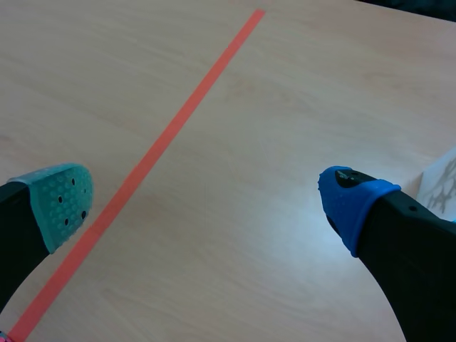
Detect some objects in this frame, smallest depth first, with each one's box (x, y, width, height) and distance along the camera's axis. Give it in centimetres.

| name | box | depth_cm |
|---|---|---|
| white box | [417, 147, 39, 75] | 28.9 |
| red tape strip | [9, 9, 256, 333] | 29.6 |

